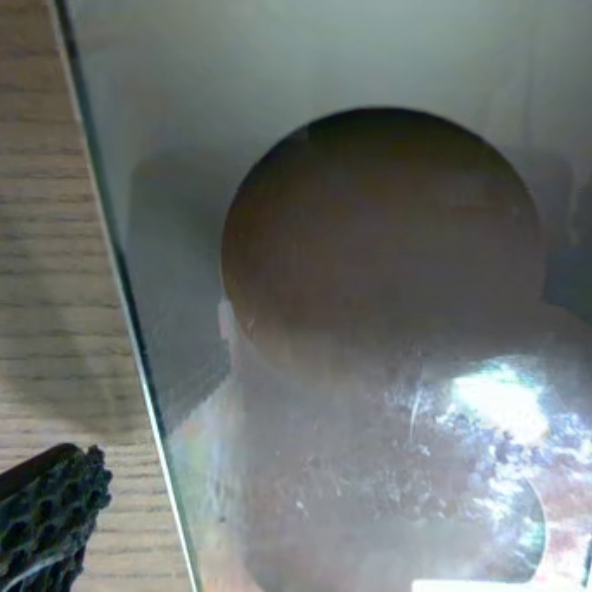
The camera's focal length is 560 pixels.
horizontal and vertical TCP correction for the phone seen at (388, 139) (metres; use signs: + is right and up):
0.003, 0.055
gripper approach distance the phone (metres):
0.009
